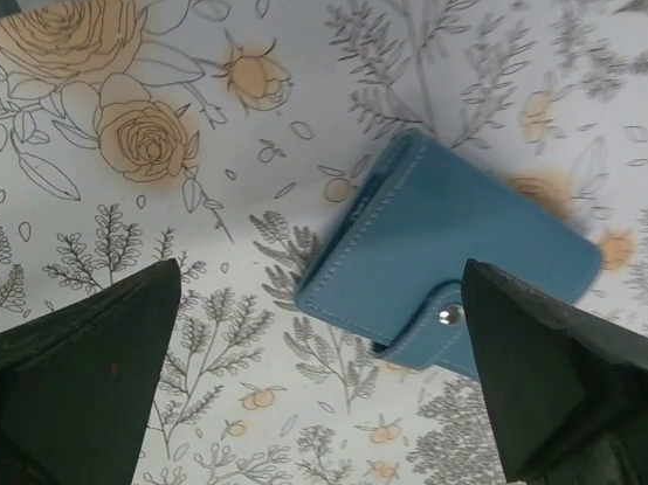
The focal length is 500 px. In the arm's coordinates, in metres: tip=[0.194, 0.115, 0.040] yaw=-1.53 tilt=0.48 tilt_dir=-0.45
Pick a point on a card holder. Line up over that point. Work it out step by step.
Card holder: pixel (433, 216)
Where the gripper would land: (301, 220)
Gap right in the image ≈ 0.042 m
Gap up in the image ≈ 0.005 m
Image right, in the arm's axes = (cos(yaw), sin(yaw)) = (cos(-1.53), sin(-1.53)) = (0.041, -0.999)
Image up, in the arm's axes = (-sin(yaw), cos(yaw)) = (0.999, 0.041)
Move = gap right * image right + gap up * image up = 0.042 * (0.041, -0.999) + 0.005 * (0.999, 0.041) = (0.007, -0.042) m
New position = tip + move = (0.194, 0.115) + (0.007, -0.042) = (0.201, 0.073) m
Length of the move = sqrt(0.007^2 + (-0.042)^2) = 0.043 m
Lined up before moving (within 0.02 m)? 0.043 >= 0.02, so no
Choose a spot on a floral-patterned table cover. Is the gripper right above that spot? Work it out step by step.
Floral-patterned table cover: pixel (154, 122)
Where the gripper would land: (301, 220)
Gap right in the image ≈ -0.044 m
Gap up in the image ≈ 0.039 m
Image right, in the arm's axes = (cos(yaw), sin(yaw)) = (cos(-1.53), sin(-1.53)) = (0.041, -0.999)
Image up, in the arm's axes = (-sin(yaw), cos(yaw)) = (0.999, 0.041)
Move = gap right * image right + gap up * image up = -0.044 * (0.041, -0.999) + 0.039 * (0.999, 0.041) = (0.037, 0.046) m
New position = tip + move = (0.194, 0.115) + (0.037, 0.046) = (0.231, 0.161) m
Length of the move = sqrt(0.037^2 + 0.046^2) = 0.059 m
Lined up (within 0.02 m)? 0.059 >= 0.02, so no
